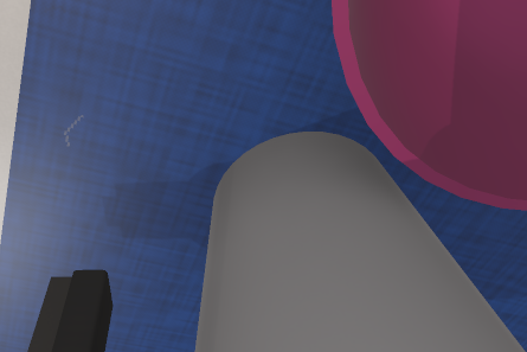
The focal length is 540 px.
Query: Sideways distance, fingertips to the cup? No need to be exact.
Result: Right: 23 millimeters.
